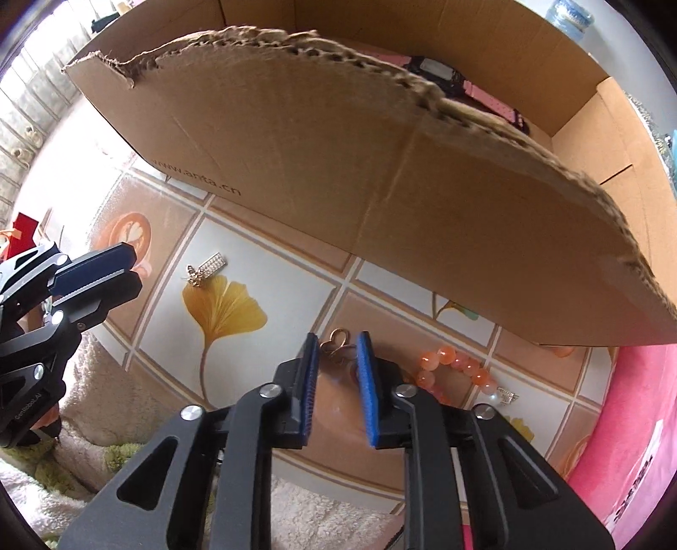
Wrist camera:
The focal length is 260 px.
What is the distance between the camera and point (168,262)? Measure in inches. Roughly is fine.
7 in, roughly.
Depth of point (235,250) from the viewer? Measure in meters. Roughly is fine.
Around 0.17 m.
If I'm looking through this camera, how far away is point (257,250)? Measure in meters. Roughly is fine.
That's 0.17 m.
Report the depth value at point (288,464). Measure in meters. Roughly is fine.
Somewhere near 0.15 m.
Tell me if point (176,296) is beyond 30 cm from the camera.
no
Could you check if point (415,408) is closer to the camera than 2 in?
no
